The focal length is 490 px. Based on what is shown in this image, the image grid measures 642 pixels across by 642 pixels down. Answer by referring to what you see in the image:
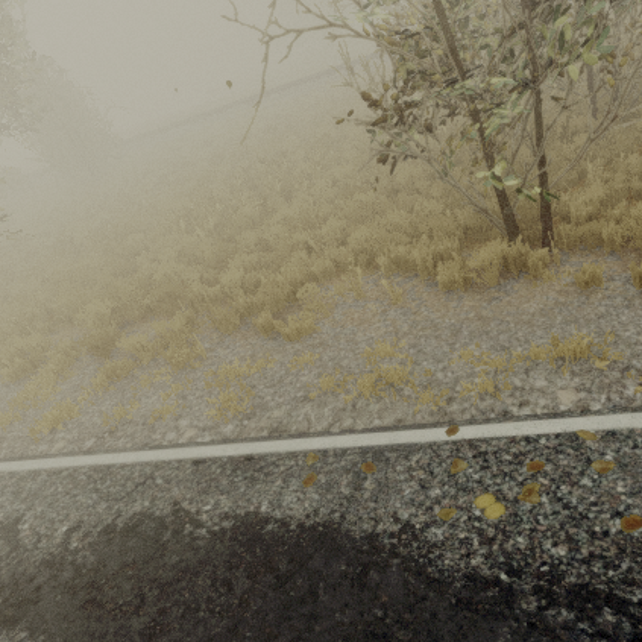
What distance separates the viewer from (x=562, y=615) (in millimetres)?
2668

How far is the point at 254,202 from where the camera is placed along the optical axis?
11.4 metres

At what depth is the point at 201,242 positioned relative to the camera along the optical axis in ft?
35.6

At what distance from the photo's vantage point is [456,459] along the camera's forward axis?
3836 millimetres

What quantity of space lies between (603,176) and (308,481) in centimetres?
660

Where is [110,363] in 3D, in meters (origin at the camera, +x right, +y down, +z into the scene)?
(-3.12, 0.64, 7.36)

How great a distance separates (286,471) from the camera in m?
4.41

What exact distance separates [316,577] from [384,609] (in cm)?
56

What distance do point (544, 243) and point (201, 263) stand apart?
7.11 meters

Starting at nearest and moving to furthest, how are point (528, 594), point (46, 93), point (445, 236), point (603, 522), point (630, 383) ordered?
point (528, 594)
point (603, 522)
point (630, 383)
point (445, 236)
point (46, 93)

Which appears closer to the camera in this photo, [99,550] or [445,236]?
[99,550]

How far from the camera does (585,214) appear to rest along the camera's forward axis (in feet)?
20.9

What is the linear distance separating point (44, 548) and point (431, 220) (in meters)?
6.25

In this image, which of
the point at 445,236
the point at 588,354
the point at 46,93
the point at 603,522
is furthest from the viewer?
the point at 46,93

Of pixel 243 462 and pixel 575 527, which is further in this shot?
pixel 243 462

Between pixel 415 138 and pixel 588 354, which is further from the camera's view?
pixel 415 138

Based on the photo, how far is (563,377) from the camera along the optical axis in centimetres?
443

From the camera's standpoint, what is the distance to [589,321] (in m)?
4.95

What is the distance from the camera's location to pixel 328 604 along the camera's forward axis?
3194 millimetres

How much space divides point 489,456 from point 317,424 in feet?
6.03

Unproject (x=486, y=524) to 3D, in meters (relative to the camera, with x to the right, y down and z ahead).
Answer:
(1.16, 1.42, 3.30)

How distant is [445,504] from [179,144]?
86.5 ft

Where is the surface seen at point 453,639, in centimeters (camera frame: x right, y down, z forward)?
(78, 187, 276)
